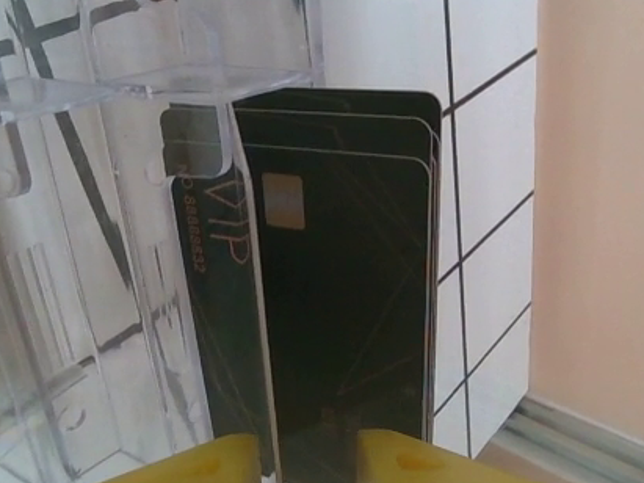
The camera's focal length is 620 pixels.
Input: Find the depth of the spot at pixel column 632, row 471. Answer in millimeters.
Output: 523mm
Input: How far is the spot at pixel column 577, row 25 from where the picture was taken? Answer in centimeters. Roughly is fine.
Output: 38cm
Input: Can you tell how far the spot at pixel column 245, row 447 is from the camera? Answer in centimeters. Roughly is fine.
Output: 8cm
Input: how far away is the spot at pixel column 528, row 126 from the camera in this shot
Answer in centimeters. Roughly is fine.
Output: 41cm
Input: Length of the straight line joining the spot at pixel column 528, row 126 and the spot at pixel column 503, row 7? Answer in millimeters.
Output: 90mm
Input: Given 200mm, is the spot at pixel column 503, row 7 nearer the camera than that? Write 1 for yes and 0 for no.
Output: 0
